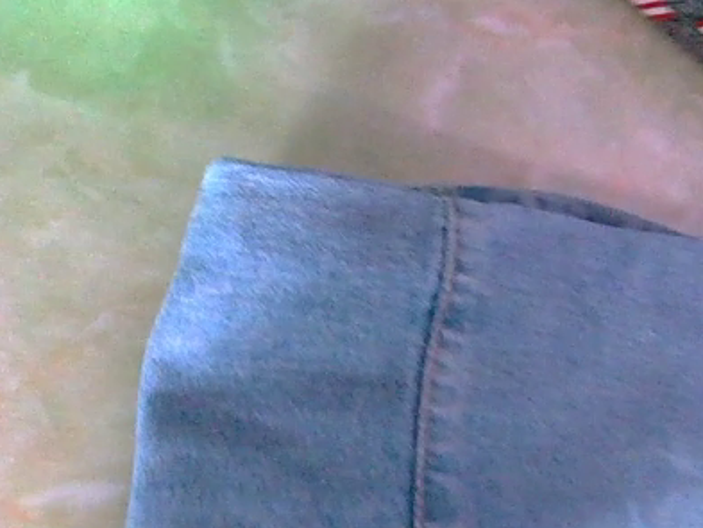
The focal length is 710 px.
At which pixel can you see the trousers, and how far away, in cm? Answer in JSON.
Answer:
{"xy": [489, 485], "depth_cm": 20.6}

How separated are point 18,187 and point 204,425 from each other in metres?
0.100

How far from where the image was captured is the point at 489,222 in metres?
0.221

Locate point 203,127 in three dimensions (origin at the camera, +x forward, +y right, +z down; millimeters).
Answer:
(253, -52, -47)

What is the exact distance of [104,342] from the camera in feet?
0.737

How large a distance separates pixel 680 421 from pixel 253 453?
156 millimetres

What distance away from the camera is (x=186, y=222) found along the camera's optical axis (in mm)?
243

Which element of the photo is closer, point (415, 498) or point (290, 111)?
point (415, 498)

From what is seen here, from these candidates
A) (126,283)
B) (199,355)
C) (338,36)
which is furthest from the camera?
(338,36)

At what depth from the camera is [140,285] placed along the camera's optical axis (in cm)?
23.3

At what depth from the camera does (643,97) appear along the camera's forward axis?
34.7 cm

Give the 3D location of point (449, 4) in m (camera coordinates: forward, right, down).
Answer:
(0.309, 0.043, -0.111)

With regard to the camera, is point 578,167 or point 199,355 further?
point 578,167

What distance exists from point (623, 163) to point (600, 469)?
0.166m

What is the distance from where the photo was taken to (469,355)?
0.211 meters

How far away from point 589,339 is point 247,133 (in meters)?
0.140

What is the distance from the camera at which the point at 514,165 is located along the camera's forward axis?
306 mm

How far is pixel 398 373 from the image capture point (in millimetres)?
202
